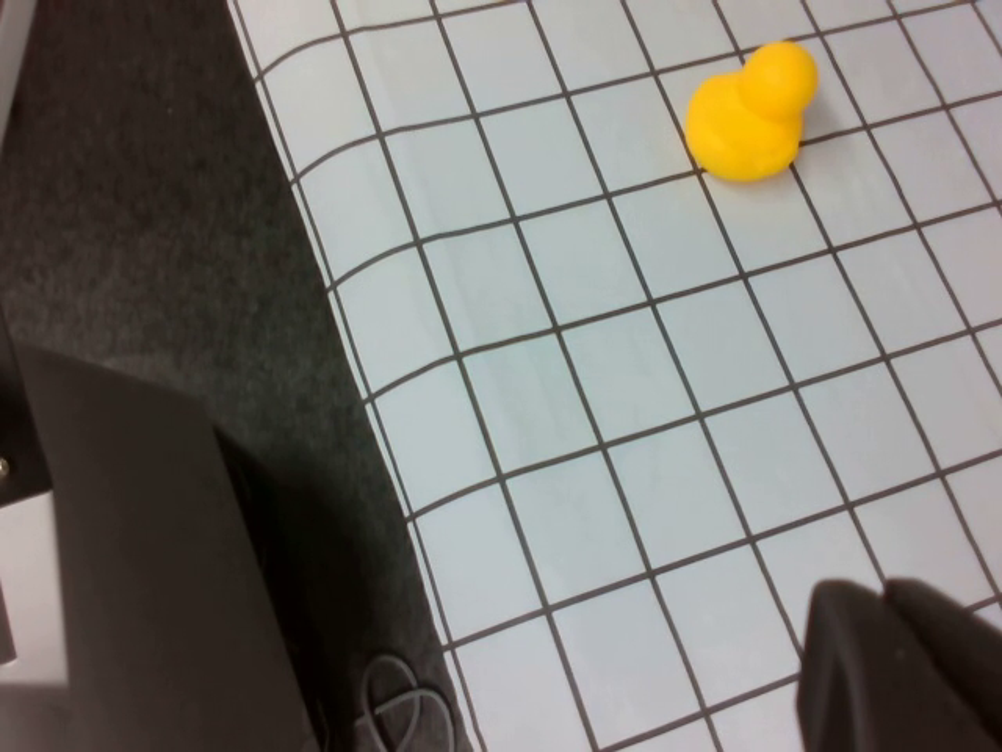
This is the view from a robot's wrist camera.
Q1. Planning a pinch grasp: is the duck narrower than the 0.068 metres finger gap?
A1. yep

